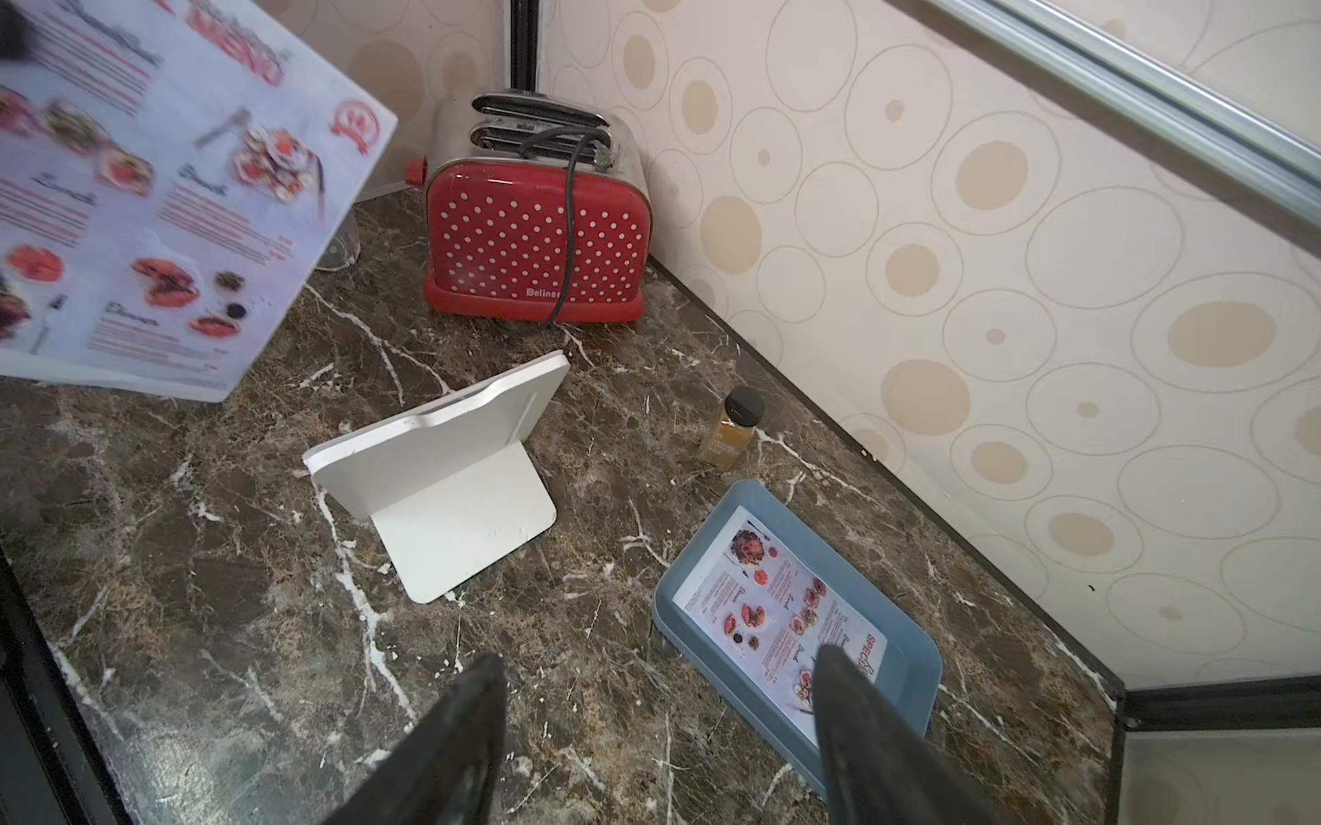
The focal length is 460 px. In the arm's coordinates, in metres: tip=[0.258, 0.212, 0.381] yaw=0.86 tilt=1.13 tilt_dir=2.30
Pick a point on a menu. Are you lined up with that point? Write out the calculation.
Menu: at (190, 144)
Where the gripper would land if lowered straight down: (543, 757)
Offset right in the image ≈ -0.211 m
Offset up in the image ≈ 0.199 m
Image right, in the arm's axes = (cos(yaw), sin(yaw)) = (cos(0.86), sin(0.86)) = (0.652, 0.758)
Image up, in the arm's axes = (-sin(yaw), cos(yaw)) = (-0.758, 0.652)
Move = offset right · image right + offset up · image up = -0.211 · (0.652, 0.758) + 0.199 · (-0.758, 0.652) = (-0.288, -0.030) m
New position = tip + move = (0.258, 0.212) + (-0.288, -0.030) = (-0.030, 0.182) m
Length of the move = √((-0.288)² + (-0.030)²) = 0.290 m
Lined up (within 0.02 m)? 0.290 ≥ 0.02, so no
